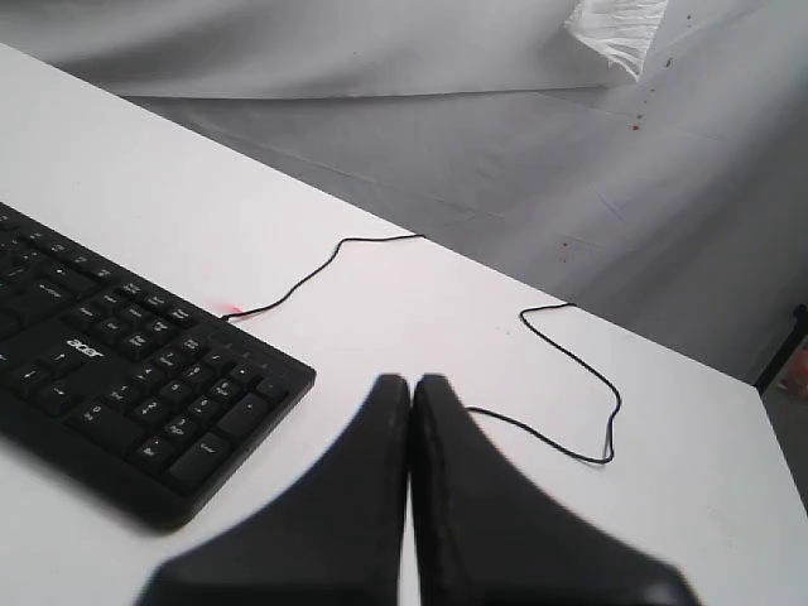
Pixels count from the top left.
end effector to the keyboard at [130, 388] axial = 198 millimetres.
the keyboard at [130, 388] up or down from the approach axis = Down.
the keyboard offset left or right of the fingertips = 147 millimetres to the left.
